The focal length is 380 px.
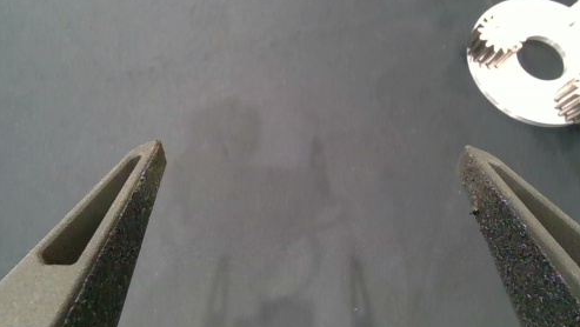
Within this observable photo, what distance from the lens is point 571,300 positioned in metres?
0.08

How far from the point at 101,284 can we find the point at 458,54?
1.208 feet

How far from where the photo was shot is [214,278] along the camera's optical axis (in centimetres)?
29.6

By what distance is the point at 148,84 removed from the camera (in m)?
0.34

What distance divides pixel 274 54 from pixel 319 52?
42mm

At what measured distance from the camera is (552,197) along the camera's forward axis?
12.83 inches

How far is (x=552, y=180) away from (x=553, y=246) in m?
0.30

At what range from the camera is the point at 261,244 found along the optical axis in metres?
0.30

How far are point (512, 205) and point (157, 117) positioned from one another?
0.30 metres

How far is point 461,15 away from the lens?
37.5cm

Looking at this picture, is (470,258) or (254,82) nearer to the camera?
(470,258)

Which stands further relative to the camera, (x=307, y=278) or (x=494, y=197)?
(x=307, y=278)

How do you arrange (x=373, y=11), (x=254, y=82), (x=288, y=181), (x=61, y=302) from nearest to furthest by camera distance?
1. (x=61, y=302)
2. (x=288, y=181)
3. (x=254, y=82)
4. (x=373, y=11)

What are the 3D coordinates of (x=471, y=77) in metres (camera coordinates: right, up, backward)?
(0.166, 0.080, -0.355)

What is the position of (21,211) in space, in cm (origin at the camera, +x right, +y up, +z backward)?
(-22.0, -3.9, -30.3)

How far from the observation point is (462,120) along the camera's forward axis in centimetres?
34.3

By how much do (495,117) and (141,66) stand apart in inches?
12.72

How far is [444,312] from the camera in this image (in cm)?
29.5

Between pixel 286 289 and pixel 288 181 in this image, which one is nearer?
pixel 286 289

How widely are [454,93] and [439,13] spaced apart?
0.09 meters

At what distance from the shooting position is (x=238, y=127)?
33.2 centimetres

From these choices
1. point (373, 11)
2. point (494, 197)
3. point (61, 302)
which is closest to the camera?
point (61, 302)

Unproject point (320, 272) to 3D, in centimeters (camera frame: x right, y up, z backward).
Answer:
(2.4, -8.5, -30.0)
